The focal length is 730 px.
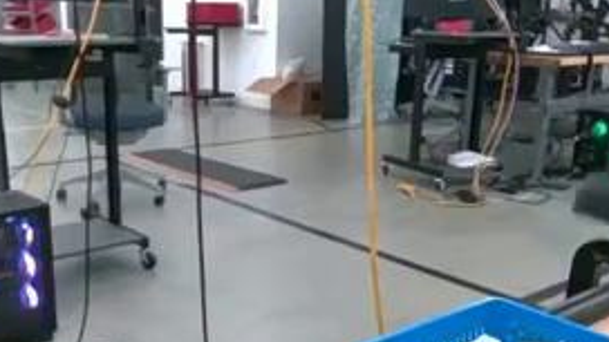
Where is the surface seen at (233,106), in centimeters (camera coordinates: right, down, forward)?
(-60.0, -52.7, 607.9)

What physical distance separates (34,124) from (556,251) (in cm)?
262.3

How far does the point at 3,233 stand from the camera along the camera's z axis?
83.81 inches

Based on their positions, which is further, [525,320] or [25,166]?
[25,166]

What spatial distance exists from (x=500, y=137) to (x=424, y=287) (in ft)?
5.283

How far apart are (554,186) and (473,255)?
1.395 m

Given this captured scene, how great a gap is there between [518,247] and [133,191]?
81.27 inches

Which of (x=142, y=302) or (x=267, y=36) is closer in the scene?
(x=142, y=302)

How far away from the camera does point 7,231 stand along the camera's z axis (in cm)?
213.8

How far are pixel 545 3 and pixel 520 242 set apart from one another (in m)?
1.397

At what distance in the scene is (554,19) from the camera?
393.6 centimetres

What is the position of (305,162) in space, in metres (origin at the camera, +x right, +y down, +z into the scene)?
(-0.005, -0.047, 4.633)

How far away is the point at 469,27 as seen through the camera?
3.934m

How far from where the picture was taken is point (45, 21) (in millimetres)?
2673

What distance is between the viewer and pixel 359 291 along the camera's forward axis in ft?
9.086

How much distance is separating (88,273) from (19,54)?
87.6cm

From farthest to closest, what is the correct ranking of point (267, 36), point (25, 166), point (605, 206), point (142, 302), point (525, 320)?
point (267, 36)
point (25, 166)
point (142, 302)
point (525, 320)
point (605, 206)

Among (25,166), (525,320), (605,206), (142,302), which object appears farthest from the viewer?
(25,166)

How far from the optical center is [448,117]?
16.674ft

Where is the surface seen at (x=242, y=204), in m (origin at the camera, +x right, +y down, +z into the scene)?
(-0.336, 0.185, 3.862)

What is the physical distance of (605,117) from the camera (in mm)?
4201

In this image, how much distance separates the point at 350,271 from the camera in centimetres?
295.7
